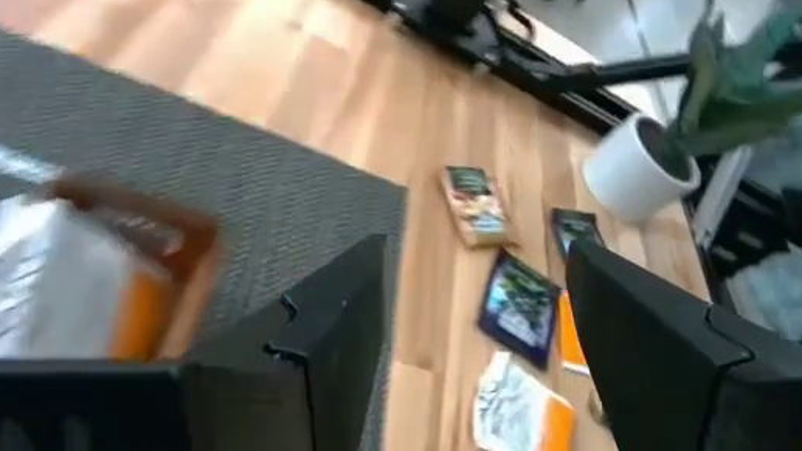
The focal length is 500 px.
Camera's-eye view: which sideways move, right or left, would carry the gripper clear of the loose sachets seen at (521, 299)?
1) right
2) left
2)
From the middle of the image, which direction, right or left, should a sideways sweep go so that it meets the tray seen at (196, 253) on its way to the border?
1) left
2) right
1)
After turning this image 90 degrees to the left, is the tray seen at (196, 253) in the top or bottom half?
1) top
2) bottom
2)
